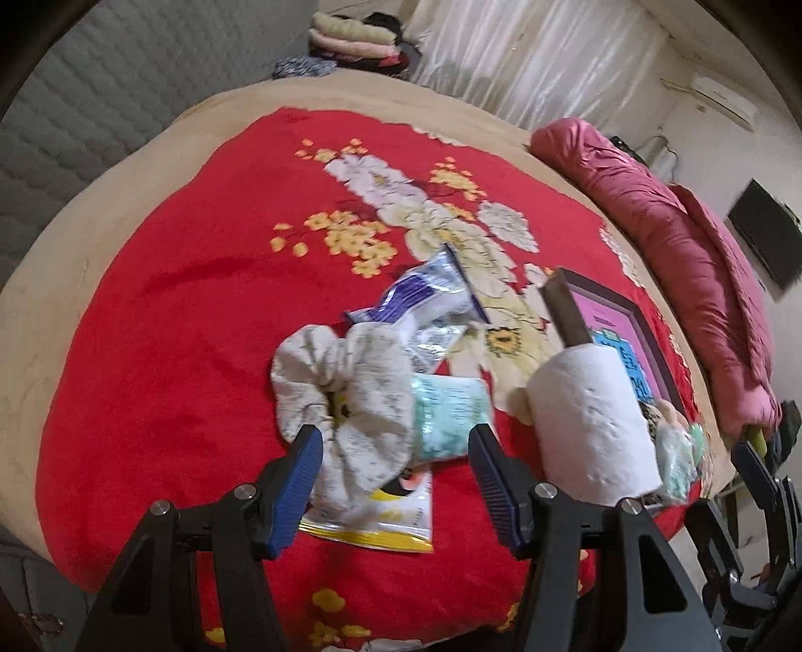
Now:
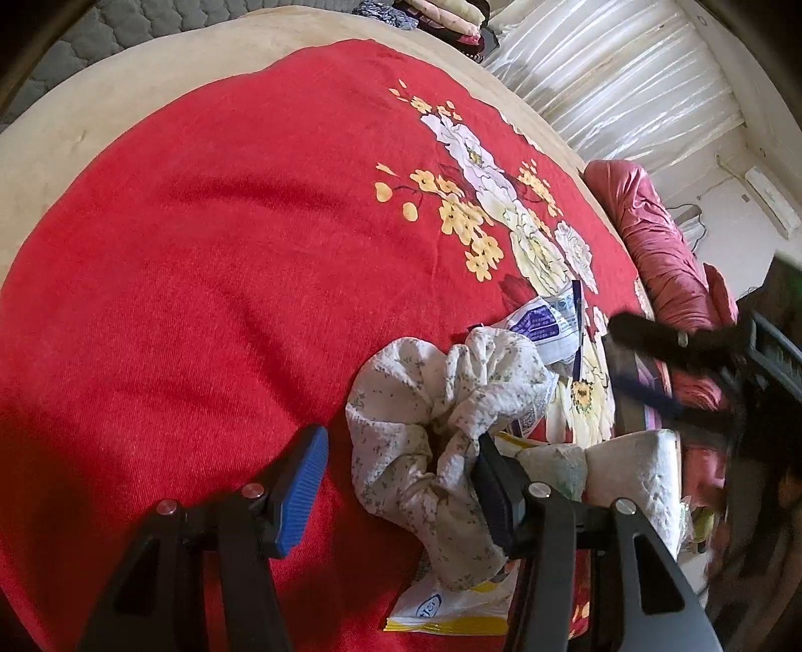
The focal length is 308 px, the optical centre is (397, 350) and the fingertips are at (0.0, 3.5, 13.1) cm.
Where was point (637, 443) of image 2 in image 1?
[558, 365]
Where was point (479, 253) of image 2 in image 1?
[369, 257]
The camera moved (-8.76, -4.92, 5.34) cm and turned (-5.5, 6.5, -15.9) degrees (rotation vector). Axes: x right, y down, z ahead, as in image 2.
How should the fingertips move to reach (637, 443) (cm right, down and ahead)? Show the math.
Same point in image 1: (558, 365)
Lens distortion: too large to triangulate
Depth ≈ 17.1 cm
Right of the camera ≈ 17.9 cm
Down from the camera ≈ 7.0 cm
From the fingertips = (right, down, depth) - fingertips = (17.9, 7.0, 17.1) - (0.0, 3.5, 13.1) = (17.9, 3.5, 4.0) cm
Between the fingers? no
